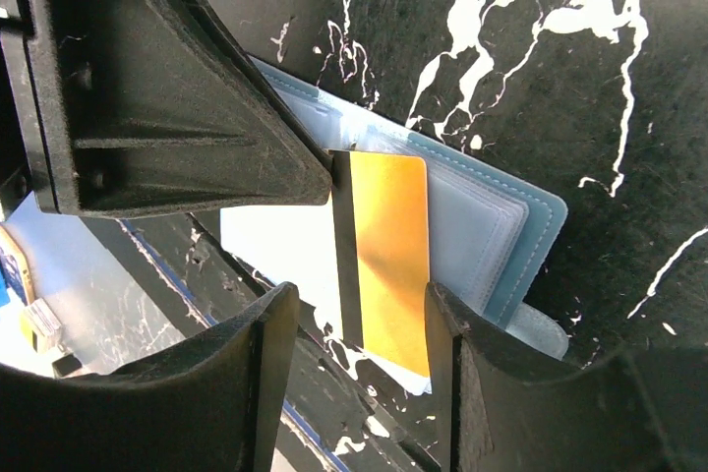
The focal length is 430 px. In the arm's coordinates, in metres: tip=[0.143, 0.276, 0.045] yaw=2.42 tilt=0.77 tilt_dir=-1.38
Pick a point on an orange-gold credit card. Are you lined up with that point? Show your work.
Orange-gold credit card: at (379, 202)
Where the gripper would land if lowered straight down: (392, 268)
Offset right in the image ~ -0.005 m
Offset up in the image ~ 0.026 m
Image right, in the arm's axes = (cos(yaw), sin(yaw)) = (cos(2.42), sin(2.42)) = (-0.751, 0.661)
Image up, in the arm's axes = (-sin(yaw), cos(yaw)) = (-0.661, -0.751)
Move = offset right * image right + offset up * image up = -0.005 * (-0.751, 0.661) + 0.026 * (-0.661, -0.751) = (-0.013, -0.023) m
Goal = tip + move = (0.143, 0.276) + (-0.013, -0.023) = (0.130, 0.253) m
Distance to move = sqrt((-0.013)**2 + (-0.023)**2) = 0.026 m
Lined up (within 0.02 m)? 0.026 >= 0.02, so no
